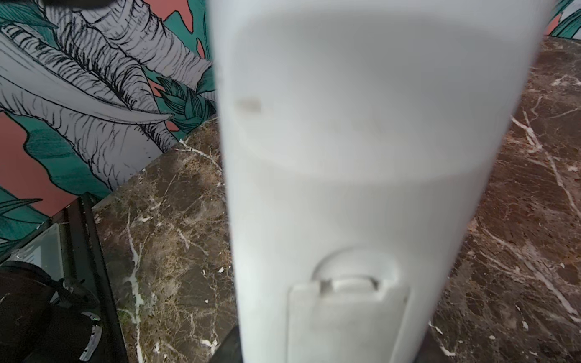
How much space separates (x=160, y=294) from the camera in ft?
1.276

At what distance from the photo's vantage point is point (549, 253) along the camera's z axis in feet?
0.778

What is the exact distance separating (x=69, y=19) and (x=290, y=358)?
2.011 ft

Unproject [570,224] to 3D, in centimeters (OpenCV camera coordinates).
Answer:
(27.4, 4.0, 24.3)

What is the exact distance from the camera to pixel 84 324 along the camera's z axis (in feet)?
1.194

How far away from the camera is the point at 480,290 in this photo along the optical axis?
244 mm

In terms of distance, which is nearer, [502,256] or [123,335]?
[502,256]

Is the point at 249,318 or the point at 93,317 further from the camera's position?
the point at 93,317

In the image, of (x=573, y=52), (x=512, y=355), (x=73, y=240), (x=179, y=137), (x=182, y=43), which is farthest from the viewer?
(x=179, y=137)

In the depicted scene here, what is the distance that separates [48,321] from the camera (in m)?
0.328

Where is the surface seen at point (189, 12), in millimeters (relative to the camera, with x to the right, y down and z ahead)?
(-190, -305, 569)

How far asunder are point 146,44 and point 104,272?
37.9 centimetres

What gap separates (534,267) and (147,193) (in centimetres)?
56.6

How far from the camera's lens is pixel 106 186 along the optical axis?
63.3 cm

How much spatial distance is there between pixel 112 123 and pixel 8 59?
0.504 feet

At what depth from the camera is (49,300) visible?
31.9cm

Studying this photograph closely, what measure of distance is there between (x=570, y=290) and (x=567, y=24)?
0.420 m

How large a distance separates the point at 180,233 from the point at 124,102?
0.970ft

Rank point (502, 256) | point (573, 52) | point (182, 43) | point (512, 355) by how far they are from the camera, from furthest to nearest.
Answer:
1. point (182, 43)
2. point (573, 52)
3. point (502, 256)
4. point (512, 355)

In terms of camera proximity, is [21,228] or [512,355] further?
[21,228]

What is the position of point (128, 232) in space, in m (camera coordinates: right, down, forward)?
(-0.256, 0.077, 0.490)

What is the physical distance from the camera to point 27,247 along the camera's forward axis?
0.566 metres

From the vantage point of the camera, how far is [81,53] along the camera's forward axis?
516mm
